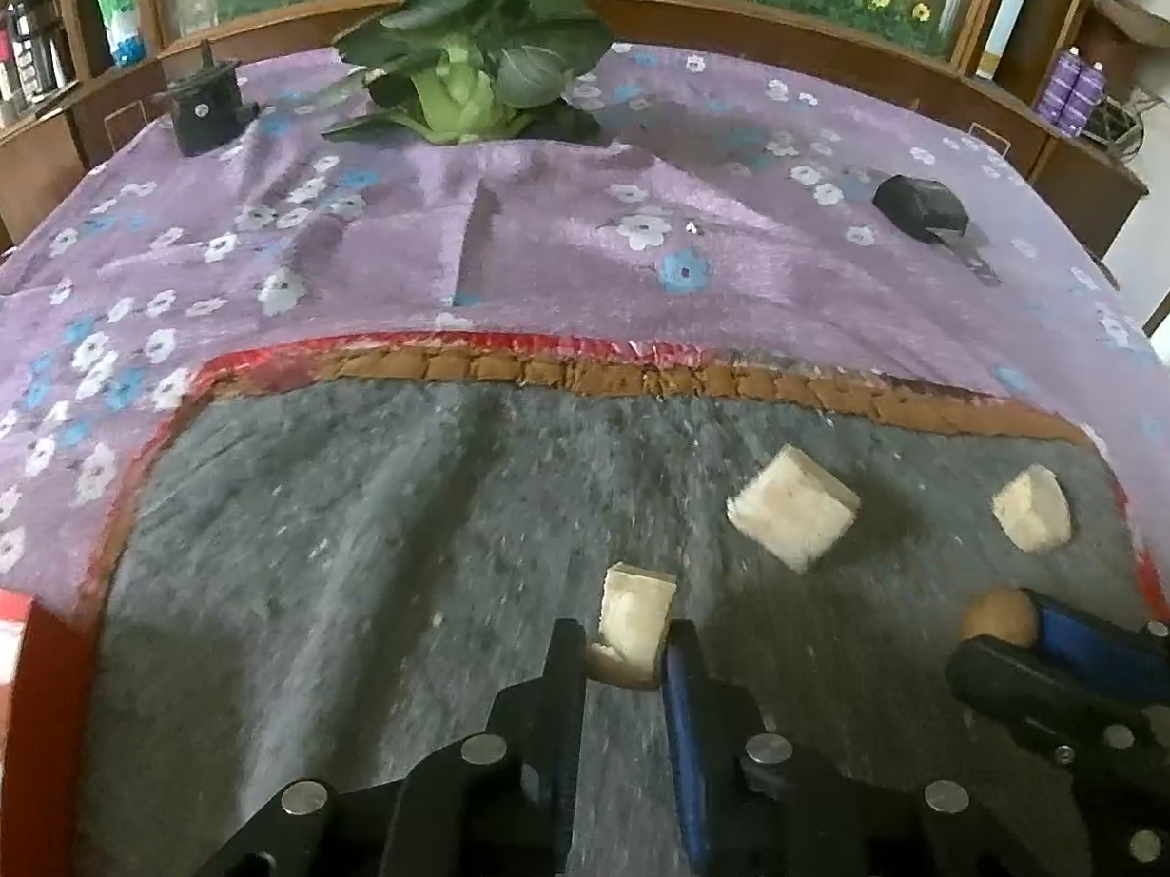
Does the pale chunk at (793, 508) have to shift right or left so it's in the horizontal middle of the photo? left
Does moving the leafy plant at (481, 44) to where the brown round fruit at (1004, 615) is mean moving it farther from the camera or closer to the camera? closer
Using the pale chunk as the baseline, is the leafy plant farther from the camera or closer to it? farther
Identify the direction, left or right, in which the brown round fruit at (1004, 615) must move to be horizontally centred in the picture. left
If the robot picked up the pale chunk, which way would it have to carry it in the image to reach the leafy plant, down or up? up
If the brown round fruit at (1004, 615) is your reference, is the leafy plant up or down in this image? up
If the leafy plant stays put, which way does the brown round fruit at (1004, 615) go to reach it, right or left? left
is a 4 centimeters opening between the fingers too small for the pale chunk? No
